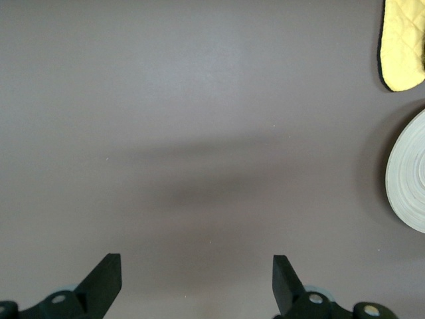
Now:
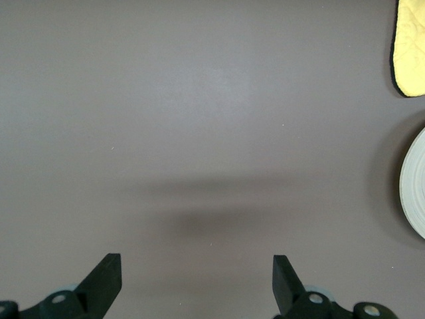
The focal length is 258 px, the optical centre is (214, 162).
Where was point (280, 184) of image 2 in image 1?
[273, 183]
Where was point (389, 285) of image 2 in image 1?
[375, 266]
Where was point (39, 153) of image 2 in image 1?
[32, 168]
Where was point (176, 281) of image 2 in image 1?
[179, 278]
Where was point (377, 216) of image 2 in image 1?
[365, 207]
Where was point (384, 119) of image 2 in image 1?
[371, 114]
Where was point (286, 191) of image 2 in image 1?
[279, 189]
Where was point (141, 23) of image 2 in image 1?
[123, 29]
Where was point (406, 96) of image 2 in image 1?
[393, 90]
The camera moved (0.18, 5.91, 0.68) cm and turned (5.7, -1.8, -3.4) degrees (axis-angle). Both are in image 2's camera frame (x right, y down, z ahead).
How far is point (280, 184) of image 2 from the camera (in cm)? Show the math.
Match in image 1: (273, 183)
Lens distortion: small
Without the rotation = (273, 183) rotated by (-5.7, 1.8, 3.4) degrees = (280, 213)
Disparity in y = 213 − 184 = 29 px
Pixels from centre = 213 − 162 = 51 px
Depth = (focal length × move down − pixels from centre × move ahead) / disparity = (258 × 5.91 − 51 × 0.68) / 29 = (1524.78 − 34.68) / 29 = 1490.1 / 29 = 51.4 cm
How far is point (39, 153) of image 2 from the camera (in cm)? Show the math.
Match in image 1: (32, 168)
Lens distortion: small
Without the rotation = (32, 168) rotated by (-5.7, 1.8, 3.4) degrees = (42, 183)
Disparity in y = 183 − 153 = 30 px
Pixels from centre = 183 − 162 = 21 px
Depth = (focal length × move down − pixels from centre × move ahead) / disparity = (258 × 5.91 − 21 × 0.68) / 30 = (1524.78 − 14.28) / 30 = 1510.5 / 30 = 50.4 cm
